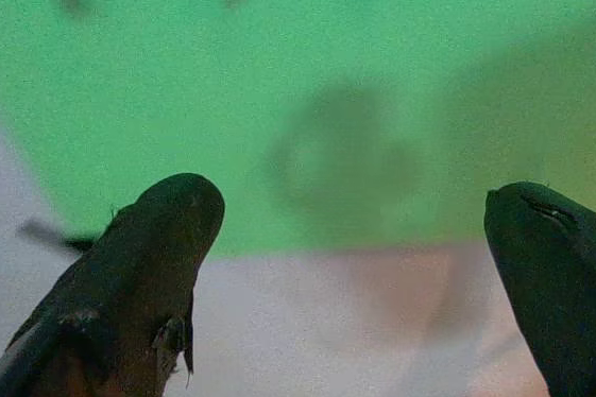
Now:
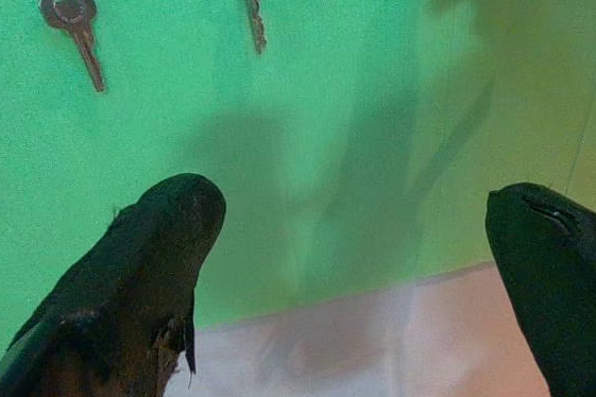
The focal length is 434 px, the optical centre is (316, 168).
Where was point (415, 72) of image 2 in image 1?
[562, 7]
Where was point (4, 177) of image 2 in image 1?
[135, 96]
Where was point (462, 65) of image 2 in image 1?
out of view
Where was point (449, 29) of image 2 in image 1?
out of view
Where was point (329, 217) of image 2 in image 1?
[439, 165]
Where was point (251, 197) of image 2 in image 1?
[360, 137]
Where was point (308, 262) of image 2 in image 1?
[410, 211]
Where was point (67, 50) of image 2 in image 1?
out of view
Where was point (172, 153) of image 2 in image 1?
[287, 83]
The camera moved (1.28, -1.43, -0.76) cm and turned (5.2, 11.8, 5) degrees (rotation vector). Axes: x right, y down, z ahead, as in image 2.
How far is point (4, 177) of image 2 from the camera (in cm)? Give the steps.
In image 1: (135, 96)
Lens distortion: small
Corrected for the turn = (135, 96) rotated by (-5.2, -11.8, -5) degrees = (16, 152)
Parallax in y = 152 − 177 = -25 px
Pixels from centre = 152 − 168 = -16 px
Depth = (focal length × move down − pixels from centre × move ahead) / parallax = (434 × (-1.43) − (-16) × (-0.76)) / (-25) = (-620.62 − 12.16) / (-25) = -632.78 / (-25) = 25.3 cm
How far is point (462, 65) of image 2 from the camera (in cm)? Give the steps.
In image 1: out of view, so can't triangulate
Depth by eye ≈ 27.6 cm
